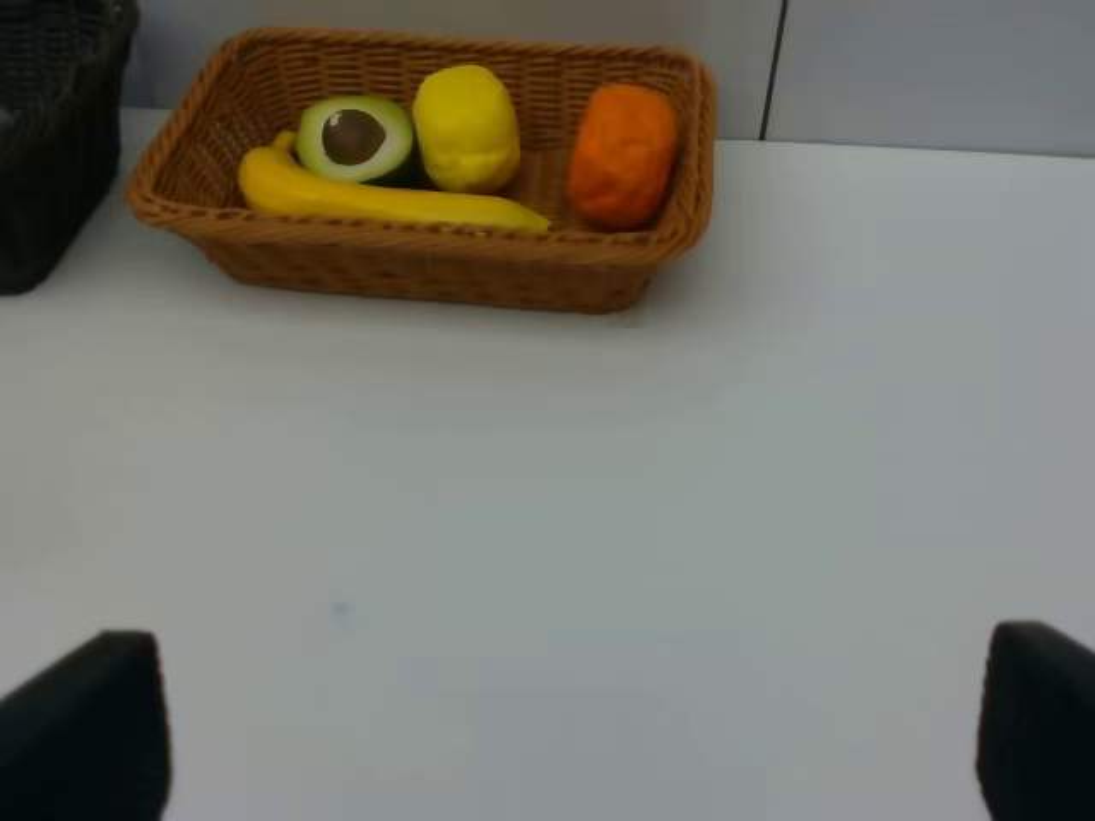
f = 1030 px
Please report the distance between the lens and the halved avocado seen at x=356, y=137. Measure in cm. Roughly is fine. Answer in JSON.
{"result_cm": 57}
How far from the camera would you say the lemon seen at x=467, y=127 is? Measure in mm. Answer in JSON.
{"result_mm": 556}
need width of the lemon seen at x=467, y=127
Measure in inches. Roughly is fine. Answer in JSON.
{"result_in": 2}
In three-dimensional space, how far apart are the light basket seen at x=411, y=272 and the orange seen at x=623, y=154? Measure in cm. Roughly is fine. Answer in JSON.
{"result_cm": 13}
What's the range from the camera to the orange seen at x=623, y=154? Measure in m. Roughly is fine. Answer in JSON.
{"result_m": 0.53}
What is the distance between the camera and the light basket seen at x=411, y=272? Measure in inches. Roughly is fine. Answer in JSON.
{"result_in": 21}
